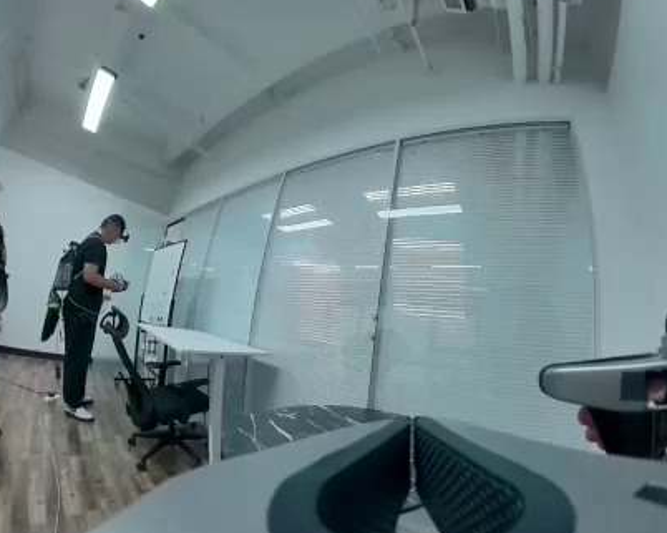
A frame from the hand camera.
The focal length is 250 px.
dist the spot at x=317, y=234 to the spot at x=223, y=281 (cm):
120
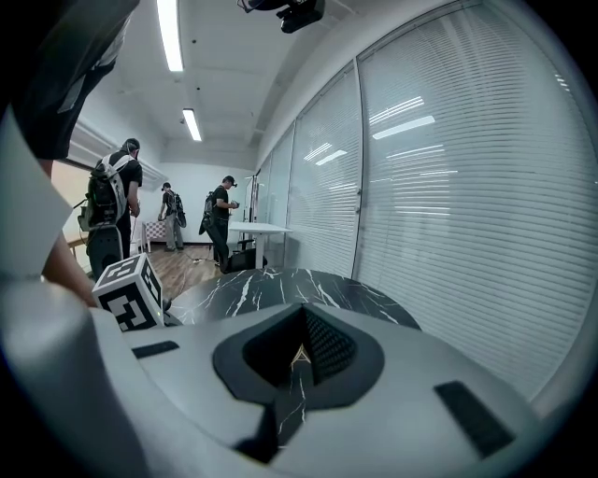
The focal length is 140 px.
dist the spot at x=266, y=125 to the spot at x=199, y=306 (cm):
411
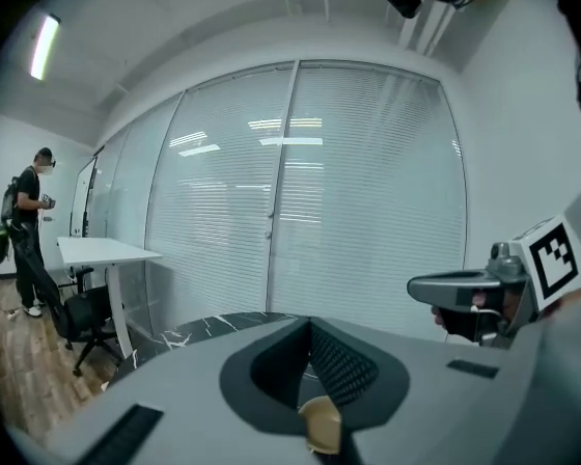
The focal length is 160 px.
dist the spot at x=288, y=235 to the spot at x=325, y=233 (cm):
18
